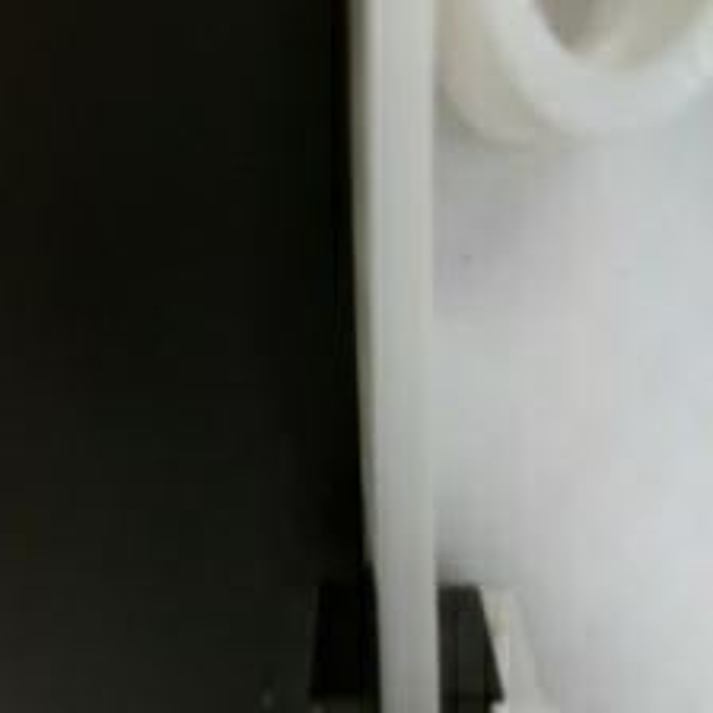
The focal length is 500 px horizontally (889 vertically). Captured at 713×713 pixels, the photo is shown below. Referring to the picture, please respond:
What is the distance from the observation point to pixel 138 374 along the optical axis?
0.344ft

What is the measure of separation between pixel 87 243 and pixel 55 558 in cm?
4.0

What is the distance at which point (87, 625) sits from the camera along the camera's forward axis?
0.365ft

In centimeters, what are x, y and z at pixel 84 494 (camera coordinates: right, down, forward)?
(-5.9, 1.7, 10.7)

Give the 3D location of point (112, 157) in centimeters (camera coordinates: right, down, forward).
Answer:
(-4.9, -2.1, 9.9)

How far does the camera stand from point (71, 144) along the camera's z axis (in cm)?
9.9

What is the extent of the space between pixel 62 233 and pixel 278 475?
0.051 m

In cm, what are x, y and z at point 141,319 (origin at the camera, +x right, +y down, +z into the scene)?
(-4.5, -0.4, 10.4)

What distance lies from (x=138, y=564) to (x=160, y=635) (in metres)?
0.010

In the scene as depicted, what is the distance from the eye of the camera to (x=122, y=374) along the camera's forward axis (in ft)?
0.343

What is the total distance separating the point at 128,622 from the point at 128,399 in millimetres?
29

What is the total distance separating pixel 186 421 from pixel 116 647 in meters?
0.034

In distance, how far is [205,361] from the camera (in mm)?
106

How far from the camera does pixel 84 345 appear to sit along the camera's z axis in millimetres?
103

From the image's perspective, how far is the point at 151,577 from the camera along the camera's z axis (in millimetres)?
111

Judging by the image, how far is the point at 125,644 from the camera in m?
0.112

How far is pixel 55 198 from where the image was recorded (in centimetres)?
10.0

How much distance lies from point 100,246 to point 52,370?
1.8 cm
